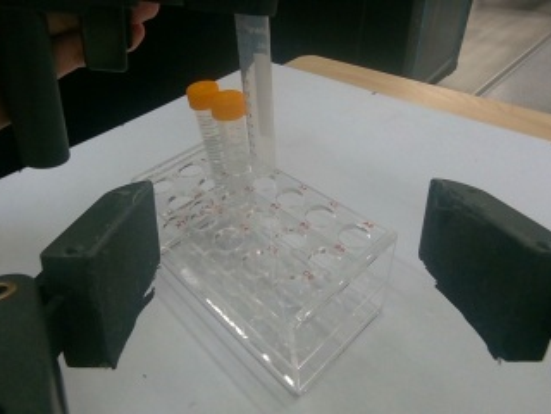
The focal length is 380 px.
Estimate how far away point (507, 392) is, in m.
0.200
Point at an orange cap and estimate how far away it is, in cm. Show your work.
Pixel: (229, 102)
Edge pixels: (212, 105), (243, 105)
Size in the image = 243 - 212 = 31 px
Physical size: about 1.8 cm
Distance = focal length * physical size / size in the image = 380 * 1.8 / 31 = 22.1 cm
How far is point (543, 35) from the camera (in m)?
2.441
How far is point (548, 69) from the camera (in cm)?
206.0
